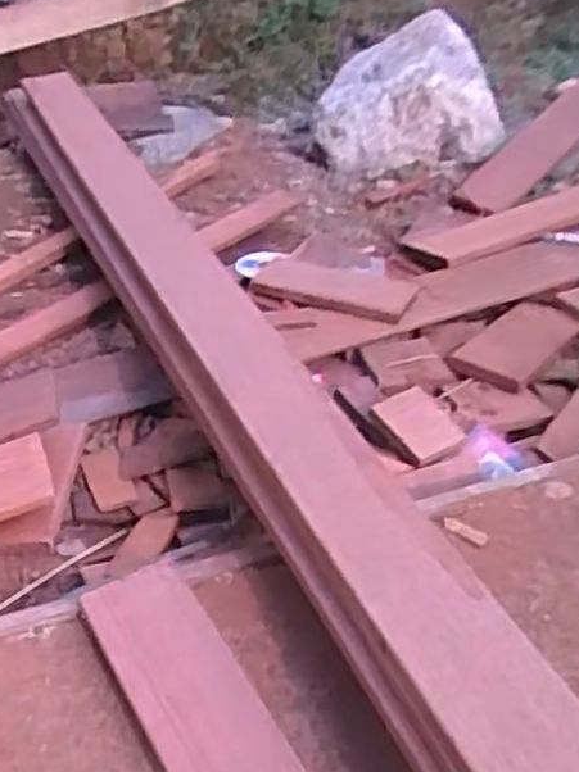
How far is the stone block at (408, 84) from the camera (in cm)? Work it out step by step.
Edge pixels: (317, 146), (482, 63)
True span ≈ 22.9 cm
Span in pixels = √((482 − 317)² + (146 − 63)²) = 185 px
Focal length ≈ 870 px
Depth = focal length × true span / span in pixels = 870 × 22.9 / 185 = 107.7 cm
